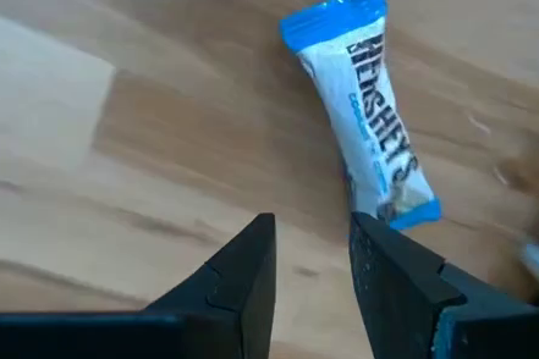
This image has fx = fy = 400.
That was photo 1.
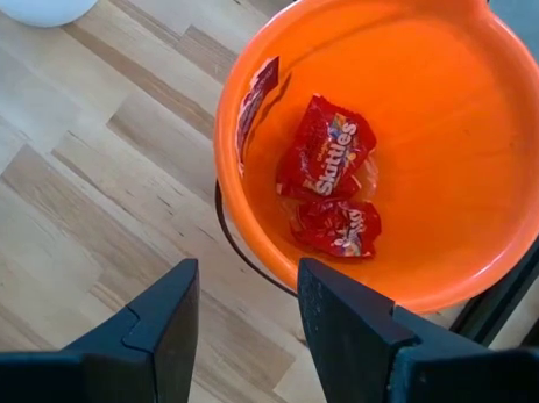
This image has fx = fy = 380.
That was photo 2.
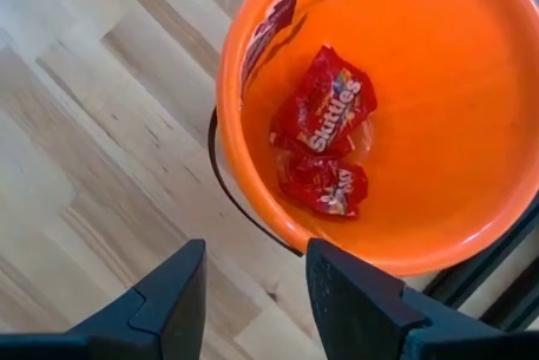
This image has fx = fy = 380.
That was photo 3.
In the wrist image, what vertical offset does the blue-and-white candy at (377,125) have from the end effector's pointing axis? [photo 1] up by 2.0 cm
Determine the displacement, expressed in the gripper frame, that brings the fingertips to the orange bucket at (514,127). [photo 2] right by 14.5 cm / up by 2.7 cm / forward by 10.4 cm
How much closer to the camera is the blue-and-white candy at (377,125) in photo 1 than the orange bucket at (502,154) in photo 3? 6.9 cm
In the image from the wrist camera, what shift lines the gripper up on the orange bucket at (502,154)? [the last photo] right by 13.7 cm / up by 0.2 cm
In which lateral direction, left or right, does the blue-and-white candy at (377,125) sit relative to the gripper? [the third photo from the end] right
